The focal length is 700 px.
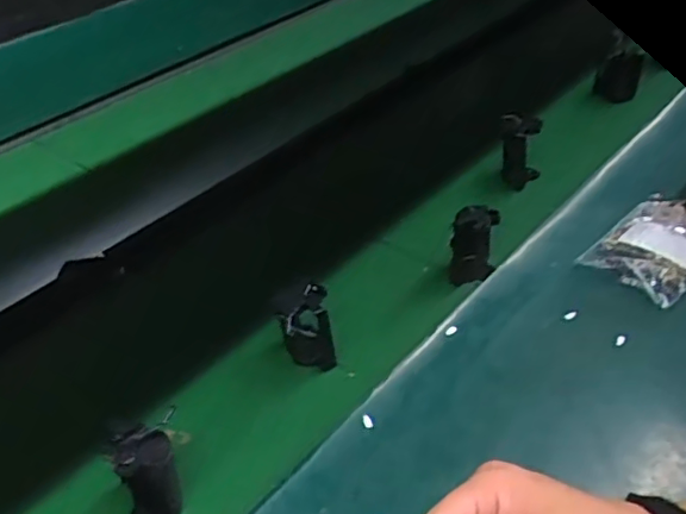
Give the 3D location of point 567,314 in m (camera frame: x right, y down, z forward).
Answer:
(0.196, 0.050, 0.607)

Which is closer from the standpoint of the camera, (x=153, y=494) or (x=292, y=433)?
(x=153, y=494)

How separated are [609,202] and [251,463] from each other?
427mm

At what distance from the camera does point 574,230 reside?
0.664m

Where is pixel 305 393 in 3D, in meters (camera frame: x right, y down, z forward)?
(-0.031, 0.113, 0.576)

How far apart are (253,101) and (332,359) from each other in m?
0.475

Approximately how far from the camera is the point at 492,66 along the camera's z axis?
3.346ft

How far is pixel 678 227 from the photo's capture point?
0.674m

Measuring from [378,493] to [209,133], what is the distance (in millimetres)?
602

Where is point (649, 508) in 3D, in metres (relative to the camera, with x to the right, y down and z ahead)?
(0.167, 0.137, 0.379)

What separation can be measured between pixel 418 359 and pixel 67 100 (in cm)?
104.6

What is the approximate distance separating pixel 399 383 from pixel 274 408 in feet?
0.364

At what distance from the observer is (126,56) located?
1.309m

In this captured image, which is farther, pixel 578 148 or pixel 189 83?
pixel 189 83

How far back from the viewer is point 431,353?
1.847 ft

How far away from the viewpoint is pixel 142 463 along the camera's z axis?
0.450m

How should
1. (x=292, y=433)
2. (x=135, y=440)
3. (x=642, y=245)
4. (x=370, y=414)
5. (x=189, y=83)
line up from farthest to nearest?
(x=189, y=83)
(x=642, y=245)
(x=292, y=433)
(x=370, y=414)
(x=135, y=440)

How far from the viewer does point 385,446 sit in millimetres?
510

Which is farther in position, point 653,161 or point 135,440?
point 653,161

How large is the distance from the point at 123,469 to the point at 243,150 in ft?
2.070

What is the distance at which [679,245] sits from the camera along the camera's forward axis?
651 millimetres

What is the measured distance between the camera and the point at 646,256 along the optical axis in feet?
2.073

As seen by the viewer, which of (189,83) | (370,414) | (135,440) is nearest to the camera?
(135,440)
